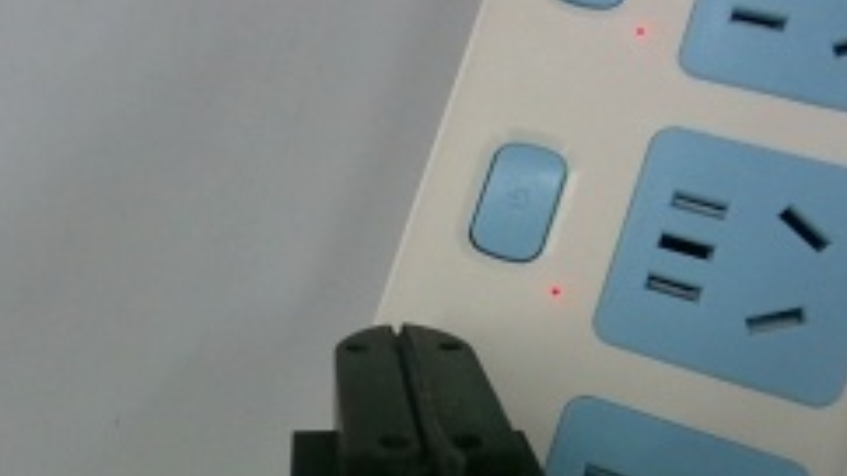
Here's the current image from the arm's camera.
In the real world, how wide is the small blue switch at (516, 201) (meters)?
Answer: around 0.011 meters
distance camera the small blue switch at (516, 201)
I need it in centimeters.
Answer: around 11.7 centimeters
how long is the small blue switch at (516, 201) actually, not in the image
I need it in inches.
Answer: around 0.7 inches
